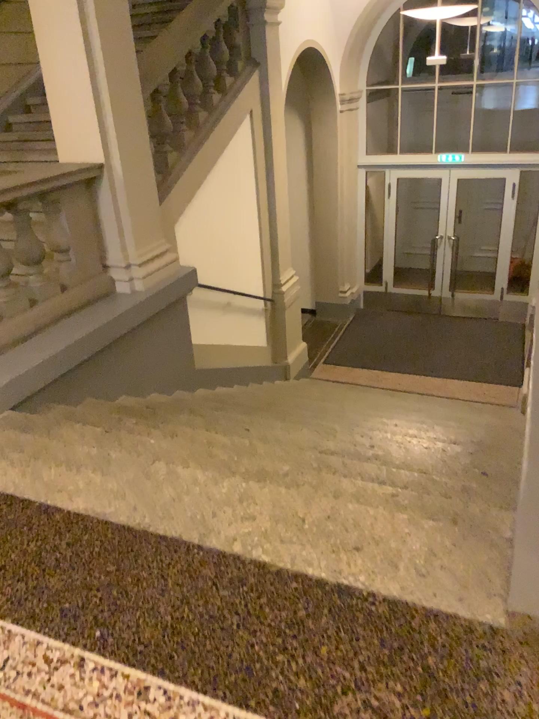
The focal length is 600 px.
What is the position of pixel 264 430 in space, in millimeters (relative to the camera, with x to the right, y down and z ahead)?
(-25, 443, 3395)

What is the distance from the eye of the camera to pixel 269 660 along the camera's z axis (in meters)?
1.55

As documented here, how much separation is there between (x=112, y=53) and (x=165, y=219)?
3.80 feet

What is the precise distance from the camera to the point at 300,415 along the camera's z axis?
13.1ft

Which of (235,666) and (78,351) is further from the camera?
(78,351)

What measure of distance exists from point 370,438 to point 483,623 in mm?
1871

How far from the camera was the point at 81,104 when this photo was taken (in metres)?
3.87

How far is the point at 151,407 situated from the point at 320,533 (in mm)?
2077

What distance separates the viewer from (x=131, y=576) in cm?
184

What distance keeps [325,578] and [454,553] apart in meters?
0.41

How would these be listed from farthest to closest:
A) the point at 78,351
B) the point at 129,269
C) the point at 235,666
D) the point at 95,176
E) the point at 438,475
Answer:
the point at 129,269, the point at 95,176, the point at 78,351, the point at 438,475, the point at 235,666

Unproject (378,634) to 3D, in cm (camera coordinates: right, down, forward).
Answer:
(30, 76, 160)

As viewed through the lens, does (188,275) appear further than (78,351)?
Yes

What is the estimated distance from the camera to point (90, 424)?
9.28 ft

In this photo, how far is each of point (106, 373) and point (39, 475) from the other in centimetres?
171

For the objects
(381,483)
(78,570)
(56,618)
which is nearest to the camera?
(56,618)

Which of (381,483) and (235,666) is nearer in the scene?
(235,666)

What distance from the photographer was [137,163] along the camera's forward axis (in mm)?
4223

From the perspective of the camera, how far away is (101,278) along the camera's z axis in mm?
4191

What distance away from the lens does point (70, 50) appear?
12.3 ft

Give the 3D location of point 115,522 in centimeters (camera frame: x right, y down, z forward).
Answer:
(-53, 59, 206)

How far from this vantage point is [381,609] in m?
1.67

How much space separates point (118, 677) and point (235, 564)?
46 centimetres
